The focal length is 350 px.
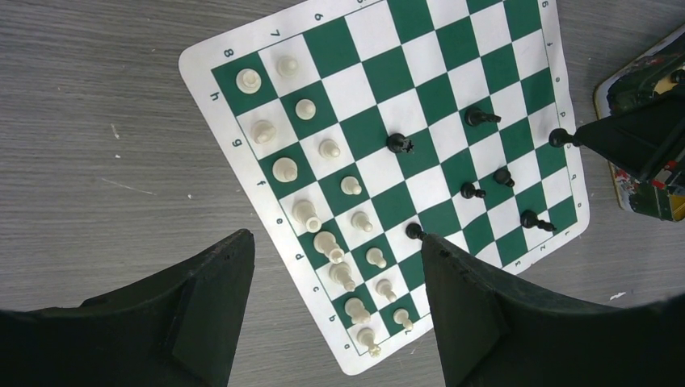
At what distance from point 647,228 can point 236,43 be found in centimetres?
53.6

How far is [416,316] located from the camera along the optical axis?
14.36 inches

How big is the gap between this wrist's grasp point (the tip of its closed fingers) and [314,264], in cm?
17.2

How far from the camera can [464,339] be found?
0.315 ft

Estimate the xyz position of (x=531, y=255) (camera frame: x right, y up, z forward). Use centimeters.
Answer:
(21.7, -6.9, 39.6)

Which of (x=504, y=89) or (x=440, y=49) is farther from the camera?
(x=504, y=89)

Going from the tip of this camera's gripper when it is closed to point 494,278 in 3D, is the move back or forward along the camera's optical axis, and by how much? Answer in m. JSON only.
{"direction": "back", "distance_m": 0.059}

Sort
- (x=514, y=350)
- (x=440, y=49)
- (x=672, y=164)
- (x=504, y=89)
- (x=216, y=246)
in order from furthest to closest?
1. (x=504, y=89)
2. (x=440, y=49)
3. (x=672, y=164)
4. (x=216, y=246)
5. (x=514, y=350)

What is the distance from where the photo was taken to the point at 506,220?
0.372 meters

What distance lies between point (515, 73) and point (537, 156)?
91mm

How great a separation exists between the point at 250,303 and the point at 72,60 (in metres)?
0.222

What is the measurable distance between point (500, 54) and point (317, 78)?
0.178 meters

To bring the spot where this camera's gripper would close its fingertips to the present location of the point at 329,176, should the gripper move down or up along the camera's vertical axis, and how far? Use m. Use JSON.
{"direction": "up", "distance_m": 0.034}

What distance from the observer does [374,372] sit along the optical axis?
36.6cm

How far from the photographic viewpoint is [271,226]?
0.966ft

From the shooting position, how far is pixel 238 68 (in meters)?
0.258

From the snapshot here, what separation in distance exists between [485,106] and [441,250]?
0.259m

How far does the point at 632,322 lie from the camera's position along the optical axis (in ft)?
0.143

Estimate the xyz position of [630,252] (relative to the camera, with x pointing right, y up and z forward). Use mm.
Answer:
(376, -74, 450)

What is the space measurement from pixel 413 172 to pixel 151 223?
0.736 ft

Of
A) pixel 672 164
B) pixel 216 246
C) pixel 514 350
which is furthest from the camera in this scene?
pixel 672 164

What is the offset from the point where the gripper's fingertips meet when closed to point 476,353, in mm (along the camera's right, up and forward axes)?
(36, -22, -62)

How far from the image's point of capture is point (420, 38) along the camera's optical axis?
296mm

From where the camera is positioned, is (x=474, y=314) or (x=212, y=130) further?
(x=212, y=130)

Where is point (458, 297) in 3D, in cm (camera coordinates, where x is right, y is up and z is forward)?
(3.4, -3.0, 10.1)

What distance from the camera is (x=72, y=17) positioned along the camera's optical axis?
22.2 cm

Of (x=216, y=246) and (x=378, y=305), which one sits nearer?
(x=216, y=246)
